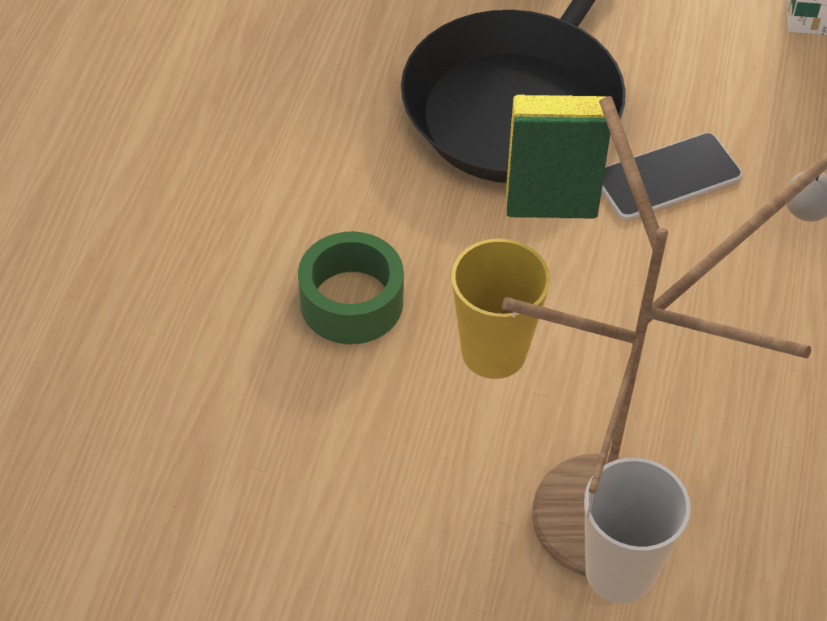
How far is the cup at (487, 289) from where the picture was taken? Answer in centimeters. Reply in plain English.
The distance between the lens and the cup at (487, 289) is 128 centimeters.

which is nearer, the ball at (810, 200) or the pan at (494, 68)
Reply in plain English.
Depth-wise, of the ball at (810, 200) and the pan at (494, 68), the nearer is the ball.

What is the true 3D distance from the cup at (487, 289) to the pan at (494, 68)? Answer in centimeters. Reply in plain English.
The distance separating the cup at (487, 289) and the pan at (494, 68) is roughly 56 centimeters.

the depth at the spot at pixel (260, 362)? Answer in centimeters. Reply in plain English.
The spot at pixel (260, 362) is at a depth of 154 centimeters.

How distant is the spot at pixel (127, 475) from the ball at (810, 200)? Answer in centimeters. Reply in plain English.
The distance separating the ball at (810, 200) and the spot at pixel (127, 475) is roughly 66 centimeters.

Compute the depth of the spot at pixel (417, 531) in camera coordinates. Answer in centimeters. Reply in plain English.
Looking through the camera, the spot at pixel (417, 531) is about 144 centimeters away.

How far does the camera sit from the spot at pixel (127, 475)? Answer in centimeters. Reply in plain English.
The range from the camera to the spot at pixel (127, 475) is 147 centimeters.

